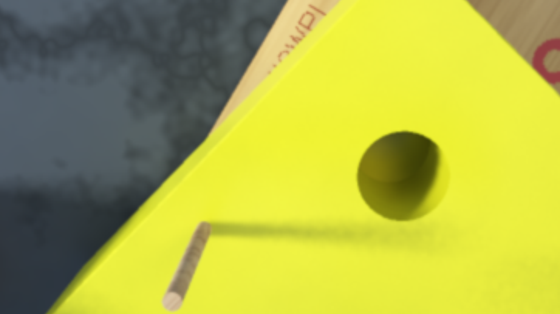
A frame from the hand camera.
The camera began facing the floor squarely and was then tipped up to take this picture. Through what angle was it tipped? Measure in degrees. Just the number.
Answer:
14
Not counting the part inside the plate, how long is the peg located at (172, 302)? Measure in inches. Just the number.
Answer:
2
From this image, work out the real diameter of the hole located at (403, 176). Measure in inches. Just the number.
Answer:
1
